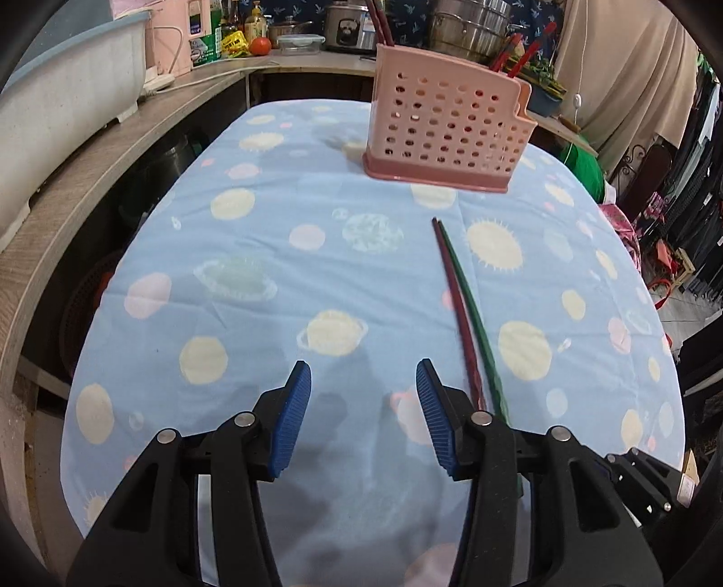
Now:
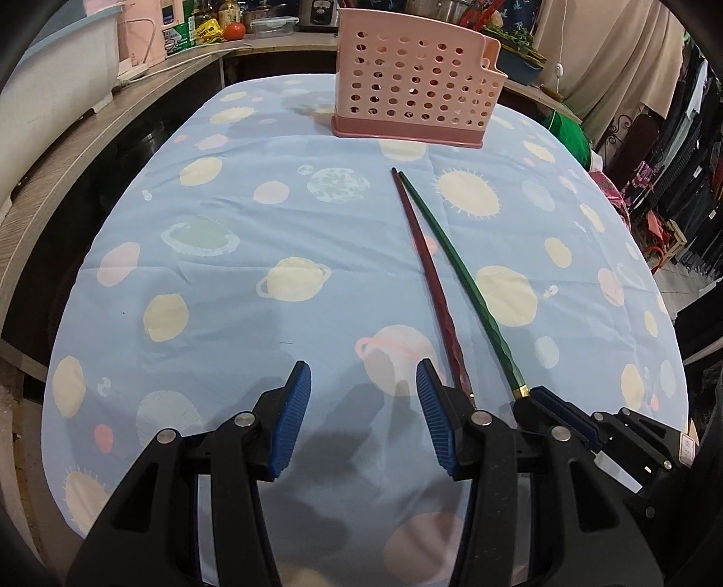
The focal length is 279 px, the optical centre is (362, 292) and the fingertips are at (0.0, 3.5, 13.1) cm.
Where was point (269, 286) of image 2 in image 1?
[309, 338]
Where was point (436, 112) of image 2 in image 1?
[468, 158]
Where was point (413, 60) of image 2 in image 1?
[450, 106]
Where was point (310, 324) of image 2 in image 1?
[348, 378]
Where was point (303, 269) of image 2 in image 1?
[342, 323]
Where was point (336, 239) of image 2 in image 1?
[373, 292]
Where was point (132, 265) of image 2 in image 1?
[163, 299]
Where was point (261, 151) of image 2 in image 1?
[294, 188]
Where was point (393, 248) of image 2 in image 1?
[426, 304]
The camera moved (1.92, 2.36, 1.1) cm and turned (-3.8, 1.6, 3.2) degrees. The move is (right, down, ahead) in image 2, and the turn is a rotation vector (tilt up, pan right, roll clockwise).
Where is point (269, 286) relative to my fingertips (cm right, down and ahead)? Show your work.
Same point in image 1: (309, 338)
Lens distortion: too large to triangulate
Depth ~ 16.4 cm
Right of the camera ~ -5.7 cm
Down from the camera ~ -0.4 cm
From the fingertips = (right, down, depth) - fingertips = (-5.7, -0.4, 16.4) - (0.0, 3.5, 13.1) = (-5.7, -3.9, 3.3) cm
Is that point where the fingertips would close? no
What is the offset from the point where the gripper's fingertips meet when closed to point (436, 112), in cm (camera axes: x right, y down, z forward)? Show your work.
Same point in image 1: (468, 158)
Lens distortion: too large to triangulate
Depth ~ 24.4 cm
Right of the camera ~ 7.9 cm
Down from the camera ~ -19.2 cm
From the fingertips = (right, down, depth) - fingertips = (7.9, -19.2, 24.4) - (0.0, 3.5, 13.1) = (7.9, -22.7, 11.3) cm
Is that point where the fingertips would close? no
